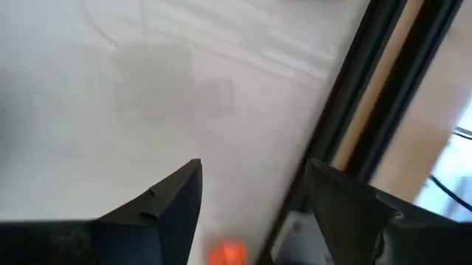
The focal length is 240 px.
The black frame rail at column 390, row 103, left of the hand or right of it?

The answer is right.

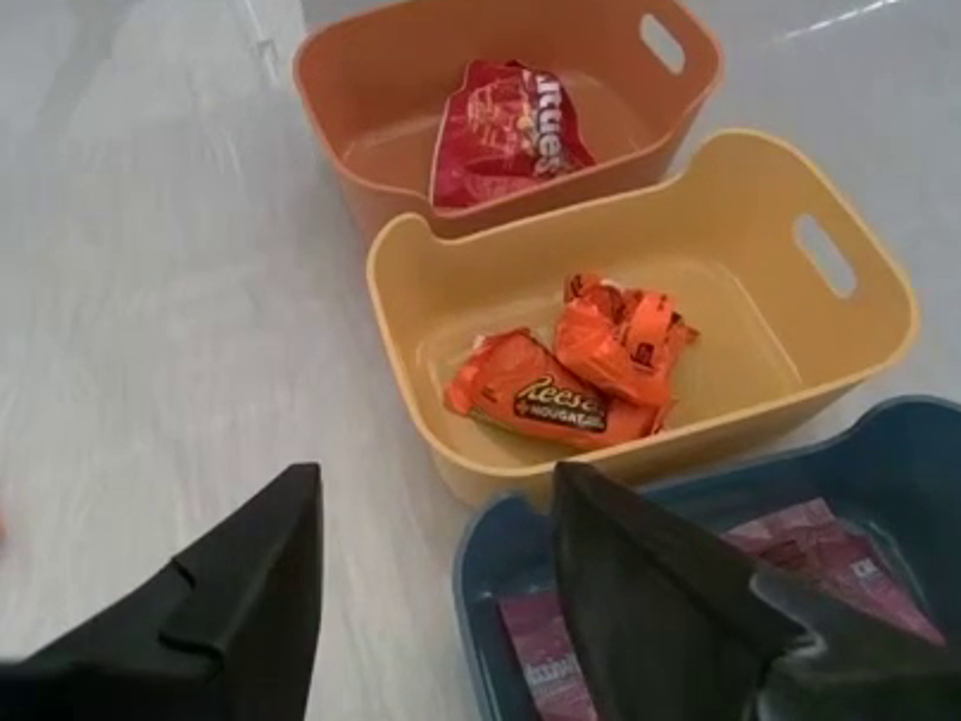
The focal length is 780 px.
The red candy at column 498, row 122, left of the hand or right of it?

The answer is right.

